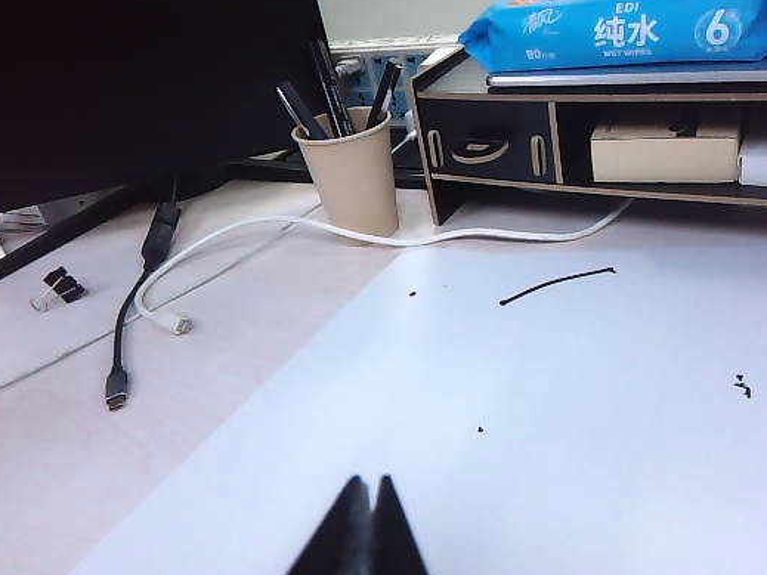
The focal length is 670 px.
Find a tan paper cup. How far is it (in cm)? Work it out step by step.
Pixel: (352, 167)
Opposite edges: (311, 176), (392, 169)
Size in pixels = sqrt((392 - 311)**2 + (176 - 169)**2) = 81 px
True size ~ 6.1 cm
Distance from the camera = focal length * true size / size in pixels = 670 * 6.1 / 81 = 50.5 cm
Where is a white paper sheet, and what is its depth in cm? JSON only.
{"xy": [622, 461], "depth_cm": 30.1}
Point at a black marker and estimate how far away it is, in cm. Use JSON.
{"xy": [392, 70], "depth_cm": 49.9}
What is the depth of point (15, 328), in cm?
50.1
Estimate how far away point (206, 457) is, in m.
0.348
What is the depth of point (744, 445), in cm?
29.8
